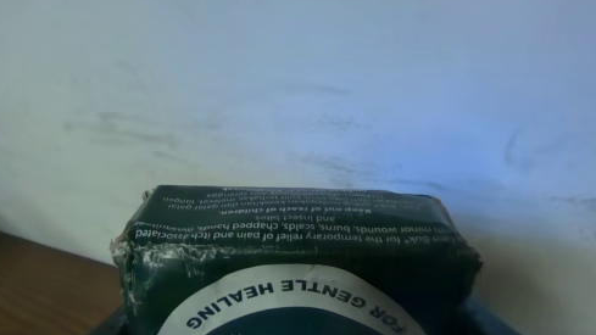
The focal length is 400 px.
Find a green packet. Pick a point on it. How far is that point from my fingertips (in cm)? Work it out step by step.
Where the fingertips would meet: pixel (280, 318), depth ≈ 9.5 cm
Green packet: pixel (298, 286), depth ≈ 6.5 cm
Forward = object depth - fingertip depth = 6.5 - 9.5 = -3.0 cm
Right of the fingertips ≈ 0.3 cm
Down from the fingertips ≈ -1.6 cm
Total distance = √(forward² + right² + down²) = √((-3.0)² + 0.3² + (-1.6)²) = 3.4 cm
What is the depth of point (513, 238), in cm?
17.1
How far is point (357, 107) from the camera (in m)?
0.159
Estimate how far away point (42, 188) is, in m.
0.301
